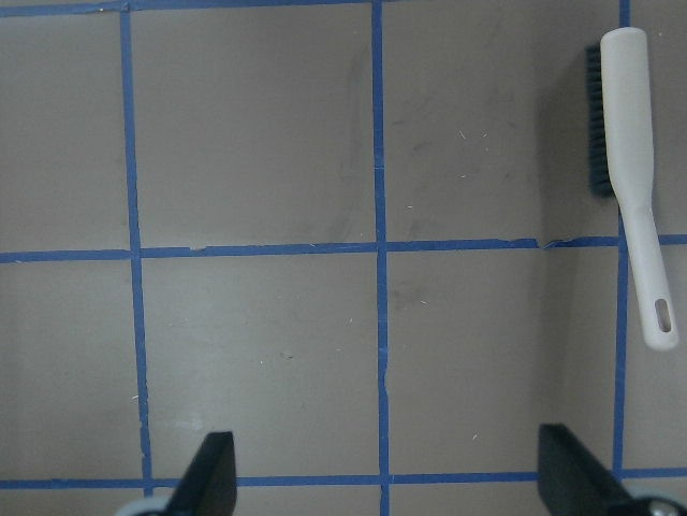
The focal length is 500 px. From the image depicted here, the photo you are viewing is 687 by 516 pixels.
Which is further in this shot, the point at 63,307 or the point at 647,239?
the point at 63,307

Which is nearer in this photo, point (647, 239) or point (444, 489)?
point (647, 239)

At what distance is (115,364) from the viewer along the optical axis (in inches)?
19.85

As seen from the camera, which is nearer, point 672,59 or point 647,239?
point 647,239

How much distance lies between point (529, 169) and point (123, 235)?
40.2 centimetres

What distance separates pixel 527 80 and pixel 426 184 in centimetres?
13.7

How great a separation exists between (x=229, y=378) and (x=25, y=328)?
0.213 meters

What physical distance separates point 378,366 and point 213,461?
0.385 metres

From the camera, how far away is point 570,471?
0.404 ft

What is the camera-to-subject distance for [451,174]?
0.484 m

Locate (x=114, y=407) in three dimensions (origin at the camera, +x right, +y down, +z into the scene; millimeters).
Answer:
(-235, 151, 508)

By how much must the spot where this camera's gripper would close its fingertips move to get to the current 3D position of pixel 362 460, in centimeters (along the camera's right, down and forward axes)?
(0.5, 14.7, 34.9)

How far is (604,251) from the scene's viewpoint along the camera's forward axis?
1.600 feet

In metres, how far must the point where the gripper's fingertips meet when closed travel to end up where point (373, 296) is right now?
0.335

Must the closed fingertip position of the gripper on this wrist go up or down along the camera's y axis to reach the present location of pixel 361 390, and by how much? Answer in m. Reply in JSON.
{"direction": "down", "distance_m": 0.074}

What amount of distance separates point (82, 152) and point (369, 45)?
0.297 metres

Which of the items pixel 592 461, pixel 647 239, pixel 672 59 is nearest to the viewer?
pixel 592 461

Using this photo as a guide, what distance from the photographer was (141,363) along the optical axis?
50.4 centimetres

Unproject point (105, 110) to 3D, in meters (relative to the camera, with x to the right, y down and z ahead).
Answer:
(-0.232, -0.144, 0.482)

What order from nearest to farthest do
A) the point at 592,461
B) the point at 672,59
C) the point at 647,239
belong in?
the point at 592,461, the point at 647,239, the point at 672,59

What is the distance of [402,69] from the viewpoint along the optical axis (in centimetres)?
47.6

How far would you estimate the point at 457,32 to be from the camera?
472 millimetres

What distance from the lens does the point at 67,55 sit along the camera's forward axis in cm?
47.8

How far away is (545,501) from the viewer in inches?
5.51

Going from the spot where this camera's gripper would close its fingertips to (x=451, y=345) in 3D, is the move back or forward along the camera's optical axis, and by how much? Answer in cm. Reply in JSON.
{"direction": "forward", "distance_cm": 33.7}

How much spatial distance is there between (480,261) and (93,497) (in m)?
0.465

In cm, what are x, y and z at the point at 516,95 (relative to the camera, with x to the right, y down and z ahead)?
(16.4, -15.7, 47.6)
